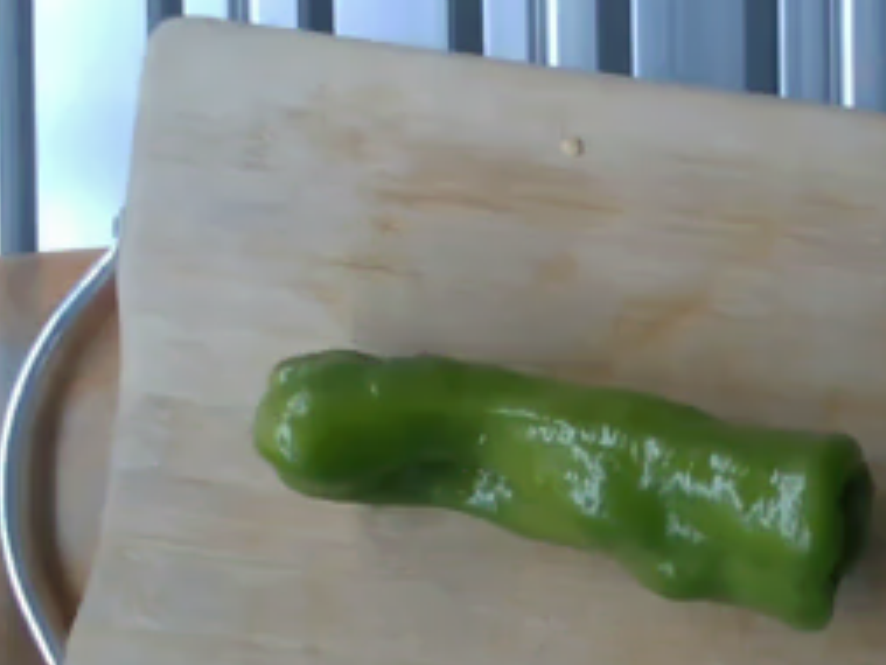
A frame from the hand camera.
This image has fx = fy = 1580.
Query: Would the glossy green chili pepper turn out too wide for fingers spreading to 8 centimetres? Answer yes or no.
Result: no
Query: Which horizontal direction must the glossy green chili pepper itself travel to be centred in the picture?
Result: left
